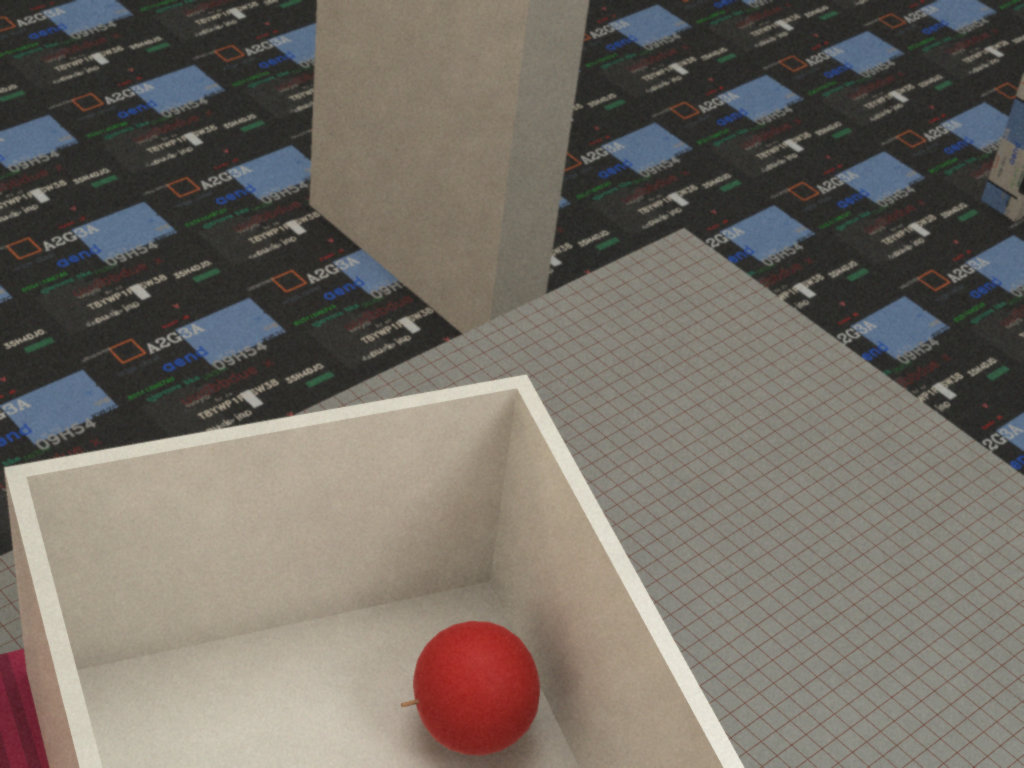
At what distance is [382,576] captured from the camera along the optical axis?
115.5 cm

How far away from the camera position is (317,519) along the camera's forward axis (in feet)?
3.604

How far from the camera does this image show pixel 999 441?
8.862ft

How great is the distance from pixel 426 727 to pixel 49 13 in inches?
97.98

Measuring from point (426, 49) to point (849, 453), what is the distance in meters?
1.362

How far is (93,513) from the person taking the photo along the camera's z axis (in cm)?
102.9

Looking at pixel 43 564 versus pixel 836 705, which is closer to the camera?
pixel 43 564

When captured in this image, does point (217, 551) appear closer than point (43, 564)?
No

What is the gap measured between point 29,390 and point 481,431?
5.282ft

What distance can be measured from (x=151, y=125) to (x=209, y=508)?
83.03 inches

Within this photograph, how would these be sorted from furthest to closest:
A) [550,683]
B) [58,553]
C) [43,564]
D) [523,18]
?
1. [523,18]
2. [550,683]
3. [58,553]
4. [43,564]

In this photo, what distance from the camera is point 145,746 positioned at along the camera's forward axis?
1.075m

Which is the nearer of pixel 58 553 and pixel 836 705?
pixel 58 553

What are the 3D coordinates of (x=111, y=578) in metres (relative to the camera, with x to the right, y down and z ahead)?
(-0.229, 0.111, 1.069)

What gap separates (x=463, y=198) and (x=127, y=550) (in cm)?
160.1

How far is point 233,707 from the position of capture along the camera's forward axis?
1102 mm

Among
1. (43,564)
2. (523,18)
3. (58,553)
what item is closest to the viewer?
(43,564)

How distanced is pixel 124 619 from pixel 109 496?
0.341 ft

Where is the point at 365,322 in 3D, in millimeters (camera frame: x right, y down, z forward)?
(-215, -90, 2753)

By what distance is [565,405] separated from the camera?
1.335 m

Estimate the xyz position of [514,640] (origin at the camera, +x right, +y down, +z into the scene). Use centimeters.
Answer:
(0.1, 14.7, 107.1)

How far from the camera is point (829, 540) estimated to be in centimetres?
126.2

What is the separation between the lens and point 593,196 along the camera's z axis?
304.6 cm
